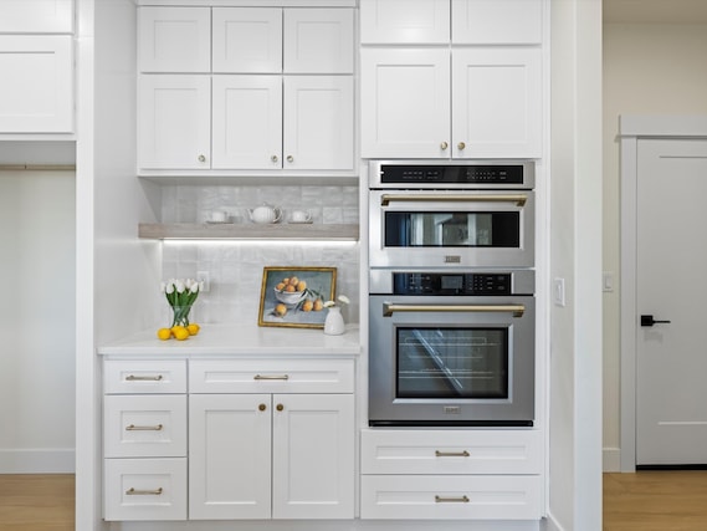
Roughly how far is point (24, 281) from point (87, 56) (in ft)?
4.69

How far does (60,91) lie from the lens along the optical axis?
214 centimetres

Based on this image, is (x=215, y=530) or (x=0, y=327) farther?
(x=0, y=327)

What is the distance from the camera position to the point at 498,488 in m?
2.25

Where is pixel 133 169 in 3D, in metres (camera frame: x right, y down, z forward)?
(-1.12, -0.49, 2.53)

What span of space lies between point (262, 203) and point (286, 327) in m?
0.74

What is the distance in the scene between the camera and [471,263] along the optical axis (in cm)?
227

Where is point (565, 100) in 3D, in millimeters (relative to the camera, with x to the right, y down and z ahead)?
(900, -700, 2105)

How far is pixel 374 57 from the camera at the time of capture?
2.28 m

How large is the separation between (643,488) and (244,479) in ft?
7.24

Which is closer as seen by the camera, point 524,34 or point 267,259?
point 524,34

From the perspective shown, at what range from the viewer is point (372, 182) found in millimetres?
2289

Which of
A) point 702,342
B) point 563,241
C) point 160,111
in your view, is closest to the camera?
point 563,241

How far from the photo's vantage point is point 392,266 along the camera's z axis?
2.28m

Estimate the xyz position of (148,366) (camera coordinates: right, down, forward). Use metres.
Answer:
(-0.92, 0.45, 2.23)

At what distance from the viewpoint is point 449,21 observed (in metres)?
2.28

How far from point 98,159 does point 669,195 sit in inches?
123

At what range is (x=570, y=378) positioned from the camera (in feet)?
6.74

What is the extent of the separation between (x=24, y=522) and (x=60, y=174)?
71.8 inches

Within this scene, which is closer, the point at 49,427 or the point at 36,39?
the point at 36,39

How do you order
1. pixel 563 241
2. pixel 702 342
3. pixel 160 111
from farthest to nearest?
pixel 702 342 > pixel 160 111 > pixel 563 241

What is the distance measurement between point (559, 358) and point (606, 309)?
1041 millimetres

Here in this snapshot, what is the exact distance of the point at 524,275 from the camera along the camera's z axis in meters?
2.27
